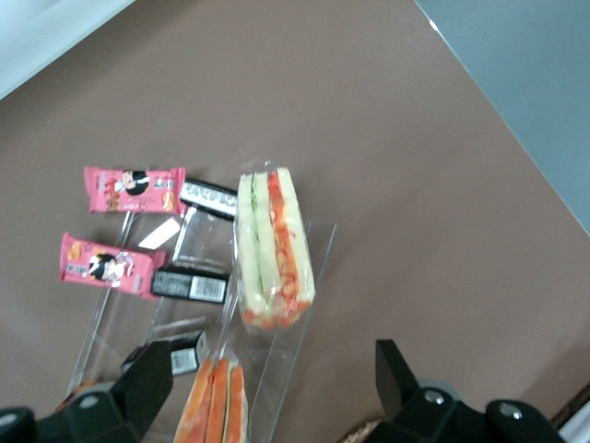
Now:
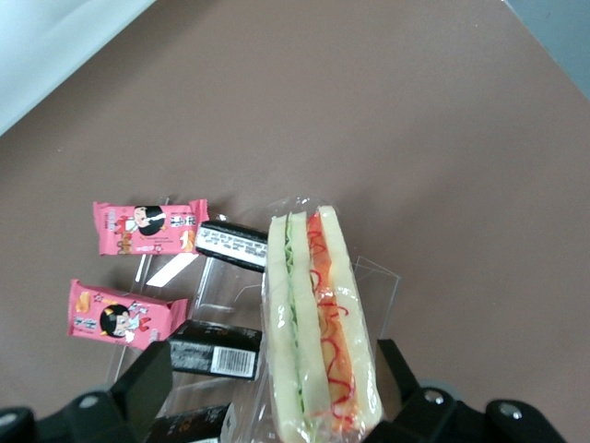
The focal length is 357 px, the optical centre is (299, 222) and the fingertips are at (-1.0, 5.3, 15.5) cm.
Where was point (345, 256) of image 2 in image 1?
[294, 200]
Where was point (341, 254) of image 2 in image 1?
[292, 199]
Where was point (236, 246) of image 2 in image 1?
[212, 198]
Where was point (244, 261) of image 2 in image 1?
[218, 211]
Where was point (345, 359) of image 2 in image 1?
[291, 260]
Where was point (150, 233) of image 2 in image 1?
[136, 193]
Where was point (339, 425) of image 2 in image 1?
[285, 303]
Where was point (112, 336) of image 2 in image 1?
[100, 280]
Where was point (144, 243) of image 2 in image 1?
[130, 201]
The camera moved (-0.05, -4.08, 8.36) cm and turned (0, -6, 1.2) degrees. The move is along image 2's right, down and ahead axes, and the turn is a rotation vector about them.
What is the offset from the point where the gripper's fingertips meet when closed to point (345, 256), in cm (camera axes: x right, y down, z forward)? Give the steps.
Match in image 1: (294, 200)
Lens distortion: small
Corrected for the turn = (294, 200) rotated by (0, 6, -1.2) degrees = (331, 200)
Disparity in y = 200 − 256 = -56 px
Pixels from centre = 200 − 222 = -22 px
Depth = (focal length × move down − pixels from centre × move ahead) / disparity = (357 × (-4.08) − (-22) × 8.36) / (-56) = (-1456.56 − (-183.92)) / (-56) = -1272.64 / (-56) = 22.7 cm
Right of the camera = (x − centre x) × depth / focal length = (345 − 299) × 22.7 / 357 = 2.9 cm
Down from the camera = (y − centre y) × depth / focal length = (256 − 222) × 22.7 / 357 = 2.2 cm
Offset = (right, down, depth) − fingertips = (2.9, 2.2, 22.7) − (-1.0, 5.3, 15.5) = (3.9, -3.1, 7.2) cm
If I closed now, would that point be between the fingertips? no
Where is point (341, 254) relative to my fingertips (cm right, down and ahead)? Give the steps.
Match in image 1: (292, 199)
Lens distortion: small
Corrected for the turn = (292, 199) rotated by (0, 6, -1.2) degrees = (329, 199)
Disparity in y = 199 − 254 = -55 px
Pixels from centre = 199 − 222 = -23 px
Depth = (focal length × move down − pixels from centre × move ahead) / disparity = (357 × (-4.08) − (-23) × 8.36) / (-55) = (-1456.56 − (-192.28)) / (-55) = -1264.28 / (-55) = 23.0 cm
Right of the camera = (x − centre x) × depth / focal length = (341 − 299) × 23.0 / 357 = 2.7 cm
Down from the camera = (y − centre y) × depth / focal length = (254 − 222) × 23.0 / 357 = 2.1 cm
Offset = (right, down, depth) − fingertips = (2.7, 2.1, 23.0) − (-1.0, 5.3, 15.5) = (3.7, -3.2, 7.5) cm
If I closed now, would that point be between the fingertips? no
